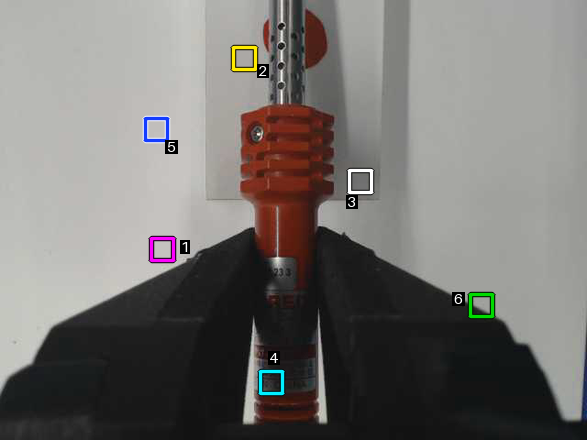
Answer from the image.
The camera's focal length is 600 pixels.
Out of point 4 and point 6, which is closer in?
point 4
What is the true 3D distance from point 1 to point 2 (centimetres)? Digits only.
6.7
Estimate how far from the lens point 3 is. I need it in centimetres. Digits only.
19.0
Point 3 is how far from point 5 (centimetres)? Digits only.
6.8
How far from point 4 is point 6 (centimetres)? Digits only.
11.6
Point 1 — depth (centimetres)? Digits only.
19.7
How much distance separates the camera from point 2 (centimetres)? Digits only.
18.3
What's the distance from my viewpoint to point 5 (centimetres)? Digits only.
19.3
